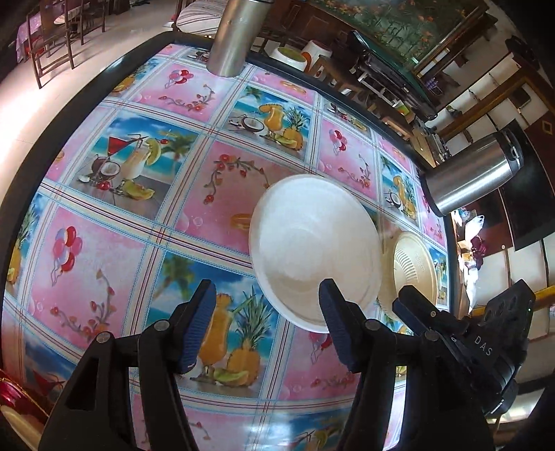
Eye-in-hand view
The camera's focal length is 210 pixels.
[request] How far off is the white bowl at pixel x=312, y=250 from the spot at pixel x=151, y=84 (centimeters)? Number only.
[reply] 33.5
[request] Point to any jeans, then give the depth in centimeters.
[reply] Not found
